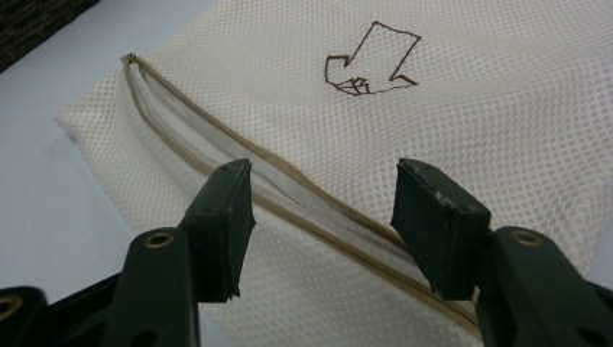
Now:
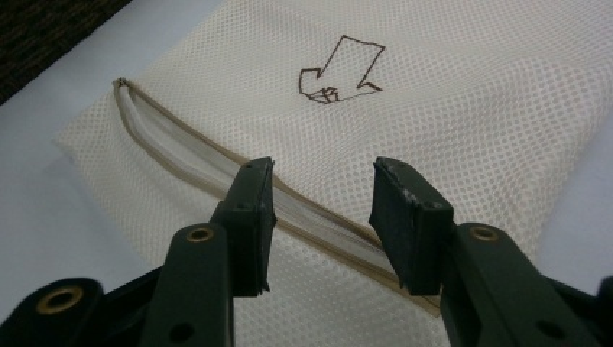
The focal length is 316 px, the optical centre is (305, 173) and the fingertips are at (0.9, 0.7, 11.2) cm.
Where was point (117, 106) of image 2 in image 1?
[128, 85]
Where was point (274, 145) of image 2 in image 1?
[297, 137]
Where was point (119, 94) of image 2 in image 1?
[129, 72]
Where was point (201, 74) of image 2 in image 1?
[218, 55]
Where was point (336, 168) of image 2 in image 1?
[369, 168]
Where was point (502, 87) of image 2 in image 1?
[555, 89]
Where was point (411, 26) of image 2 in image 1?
[450, 16]
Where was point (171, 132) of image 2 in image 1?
[185, 116]
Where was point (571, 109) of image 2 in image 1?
out of view
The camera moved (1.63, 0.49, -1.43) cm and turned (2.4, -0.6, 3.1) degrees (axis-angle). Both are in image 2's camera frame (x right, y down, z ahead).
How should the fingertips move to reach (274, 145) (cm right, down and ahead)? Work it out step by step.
In image 1: (297, 137)
Lens distortion: small
With the camera's turn undone = (297, 137) rotated by (-2.4, 0.6, -3.1) degrees = (299, 151)
Disparity in x = 299 - 274 = 25 px
Pixels from centre = 299 - 305 = -6 px
Depth = (focal length × move right - pixels from centre × move ahead) / disparity = (316 × 1.63 - (-6) × (-1.43)) / 25 = (515.08 - 8.58) / 25 = 506.5 / 25 = 20.3 cm
Right of the camera = (x - centre x) × depth / focal length = (274 - 305) × 20.3 / 316 = -2.0 cm
Down from the camera = (y - centre y) × depth / focal length = (145 - 173) × 20.3 / 316 = -1.8 cm
Offset = (right, down, depth) - fingertips = (-2.0, -1.8, 20.3) - (0.9, 0.7, 11.2) = (-2.9, -2.5, 9.1) cm
Would the fingertips close on that exact spot? no
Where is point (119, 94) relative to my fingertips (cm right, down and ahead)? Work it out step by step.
In image 1: (129, 72)
Lens distortion: small
With the camera's turn undone = (129, 72) rotated by (-2.4, 0.6, -3.1) degrees = (131, 96)
Disparity in x = 131 - 119 = 12 px
Pixels from centre = 131 - 305 = -174 px
Depth = (focal length × move right - pixels from centre × move ahead) / disparity = (316 × 1.63 - (-174) × (-1.43)) / 12 = (515.08 - 248.82) / 12 = 266.26 / 12 = 22.2 cm
Right of the camera ≈ -13.3 cm
Down from the camera ≈ -5.6 cm
Offset = (right, down, depth) - fingertips = (-13.3, -5.6, 22.2) - (0.9, 0.7, 11.2) = (-14.2, -6.3, 11.0) cm
Would the fingertips close on that exact spot? no
